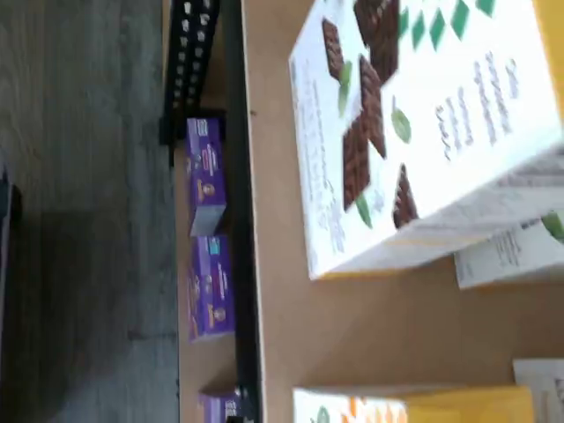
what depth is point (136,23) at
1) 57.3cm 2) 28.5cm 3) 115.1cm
3
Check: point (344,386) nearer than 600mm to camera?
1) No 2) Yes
2
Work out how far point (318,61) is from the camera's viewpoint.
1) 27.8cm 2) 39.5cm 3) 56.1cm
1
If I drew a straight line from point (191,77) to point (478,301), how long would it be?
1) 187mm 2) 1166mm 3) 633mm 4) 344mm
3
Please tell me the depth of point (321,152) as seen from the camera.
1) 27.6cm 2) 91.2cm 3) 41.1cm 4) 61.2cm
1
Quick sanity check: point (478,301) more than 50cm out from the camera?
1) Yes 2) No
2
